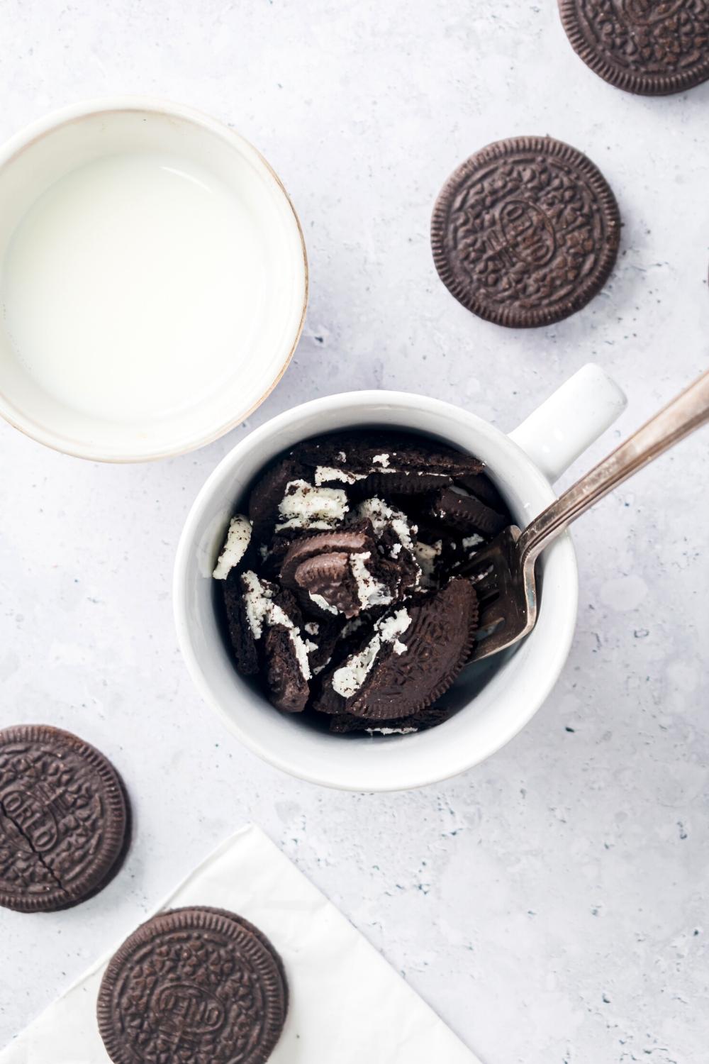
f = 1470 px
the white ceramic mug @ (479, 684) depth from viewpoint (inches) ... 13.0
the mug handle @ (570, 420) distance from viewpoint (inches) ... 11.8
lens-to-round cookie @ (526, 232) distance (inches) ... 14.8
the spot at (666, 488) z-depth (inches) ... 14.7
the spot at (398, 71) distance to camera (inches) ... 14.7
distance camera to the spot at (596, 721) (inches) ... 14.9
